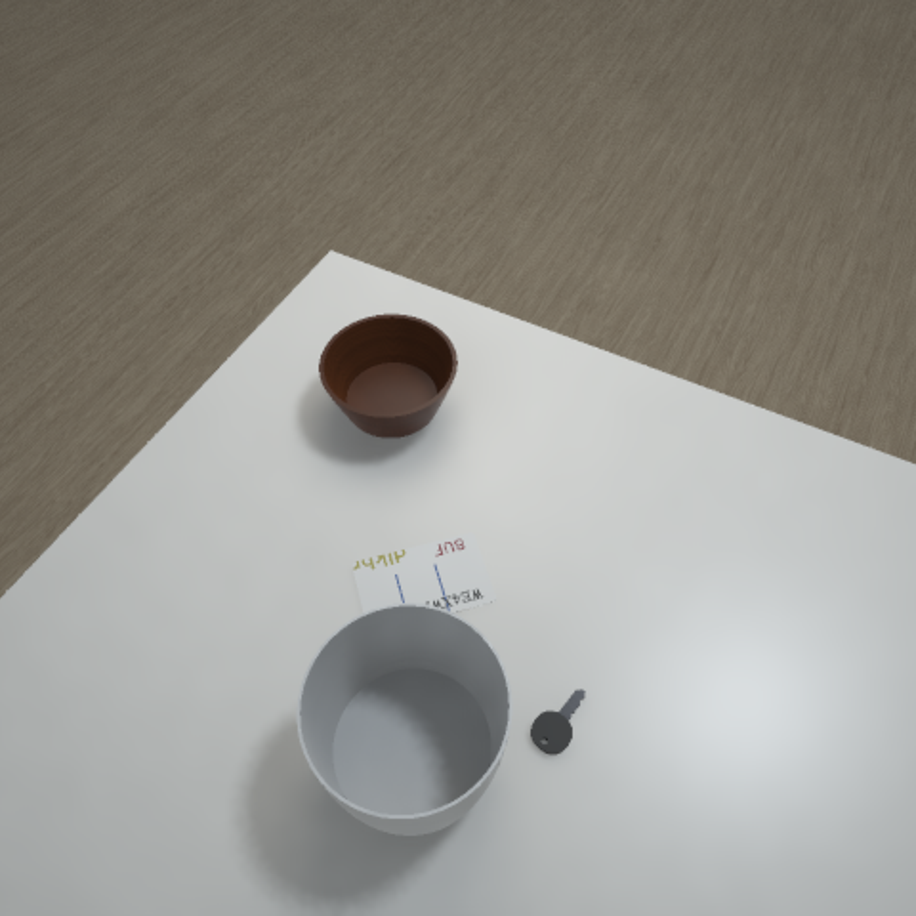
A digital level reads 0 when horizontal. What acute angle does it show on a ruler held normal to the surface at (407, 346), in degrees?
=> 19 degrees
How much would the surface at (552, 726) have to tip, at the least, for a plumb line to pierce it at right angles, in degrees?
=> 0 degrees
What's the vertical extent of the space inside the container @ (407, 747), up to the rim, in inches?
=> 3 in
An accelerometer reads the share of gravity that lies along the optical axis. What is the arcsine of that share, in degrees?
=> 54 degrees
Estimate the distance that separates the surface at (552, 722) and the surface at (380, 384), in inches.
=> 11 in
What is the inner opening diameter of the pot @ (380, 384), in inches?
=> 4 in
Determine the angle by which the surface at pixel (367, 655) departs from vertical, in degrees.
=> 5 degrees
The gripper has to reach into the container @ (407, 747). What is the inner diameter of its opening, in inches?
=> 4 in
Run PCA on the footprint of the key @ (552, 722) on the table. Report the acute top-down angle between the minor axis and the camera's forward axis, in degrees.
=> 49 degrees
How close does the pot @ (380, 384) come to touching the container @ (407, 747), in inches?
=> 6 in
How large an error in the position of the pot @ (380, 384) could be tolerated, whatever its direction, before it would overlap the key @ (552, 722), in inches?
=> 8 in
